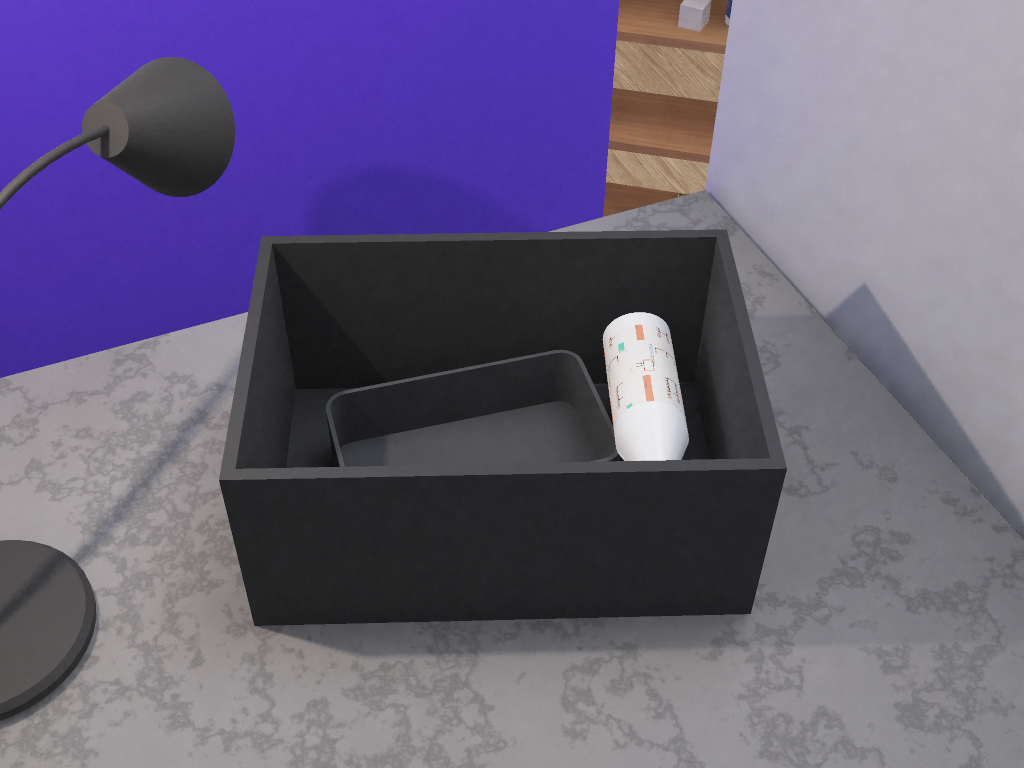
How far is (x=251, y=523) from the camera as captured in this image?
2.815 feet

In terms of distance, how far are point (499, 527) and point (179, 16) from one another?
0.668 m

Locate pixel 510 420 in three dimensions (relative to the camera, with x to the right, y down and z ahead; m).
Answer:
(-0.001, 0.032, 1.091)

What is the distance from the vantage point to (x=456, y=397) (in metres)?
1.069

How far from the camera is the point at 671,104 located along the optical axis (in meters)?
2.063

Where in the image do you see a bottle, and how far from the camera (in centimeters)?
[644, 389], 96.9 centimeters

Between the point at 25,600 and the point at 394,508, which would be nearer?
the point at 394,508

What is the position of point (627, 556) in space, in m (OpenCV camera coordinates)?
(0.084, 0.125, 0.899)

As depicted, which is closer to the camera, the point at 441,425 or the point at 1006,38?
the point at 1006,38

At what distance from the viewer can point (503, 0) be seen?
1.368 m

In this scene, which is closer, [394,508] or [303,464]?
[394,508]

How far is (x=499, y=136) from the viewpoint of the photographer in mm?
1491

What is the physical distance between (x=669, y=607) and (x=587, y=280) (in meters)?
0.280

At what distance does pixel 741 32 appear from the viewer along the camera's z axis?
120.4 cm

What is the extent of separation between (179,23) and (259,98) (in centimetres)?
12.2

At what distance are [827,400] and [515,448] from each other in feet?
0.948

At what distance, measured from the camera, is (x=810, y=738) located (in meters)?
0.882

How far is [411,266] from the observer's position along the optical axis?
3.358ft
